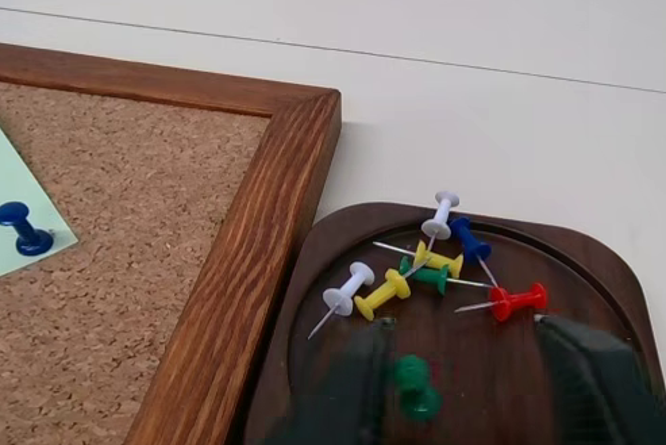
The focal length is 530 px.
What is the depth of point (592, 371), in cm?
7.3
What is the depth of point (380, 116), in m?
0.20
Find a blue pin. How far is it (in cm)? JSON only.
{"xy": [19, 225], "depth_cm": 12.6}
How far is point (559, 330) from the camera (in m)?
0.09
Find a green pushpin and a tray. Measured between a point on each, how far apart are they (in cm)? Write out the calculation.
Green pushpin: at (414, 384), depth ≈ 10.9 cm
Tray: at (599, 279), depth ≈ 14.5 cm
Offset in the image plane ≈ 5.6 cm
Depth offset = 14.5 - 10.9 = 3.6 cm
Distance = √(offset in the image plane² + depth offset²) = √(5.6² + 3.6²) = 6.7 cm
